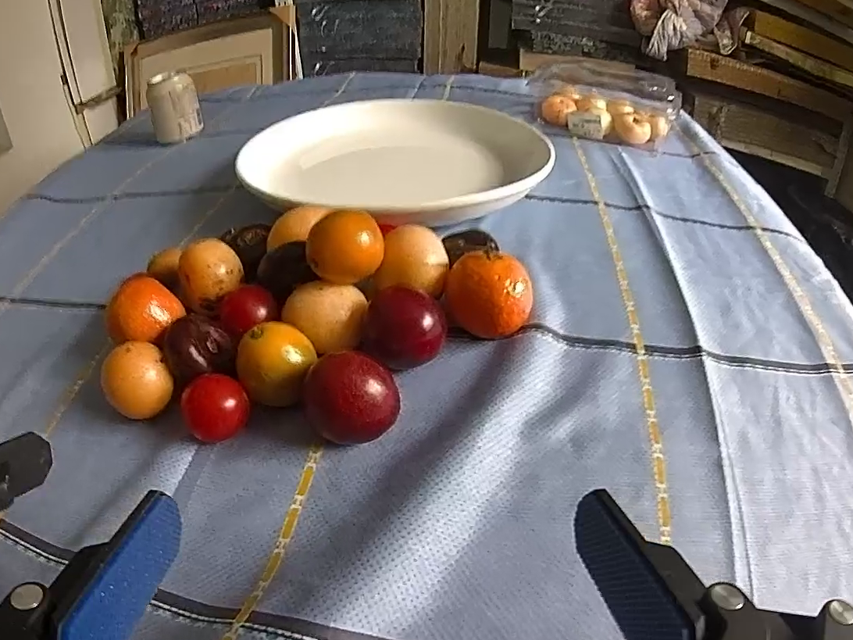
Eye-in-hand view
Check whether the width of the tangerine @ (490, 296) is under 2.2 cm.
no

Of the tangerine @ (490, 296) and the white plate, which one is farther from the camera?
I'd go with the white plate.

Please tell me the depth of the red tomato @ (212, 402) as seen from the camera.
I'd estimate 20 cm.

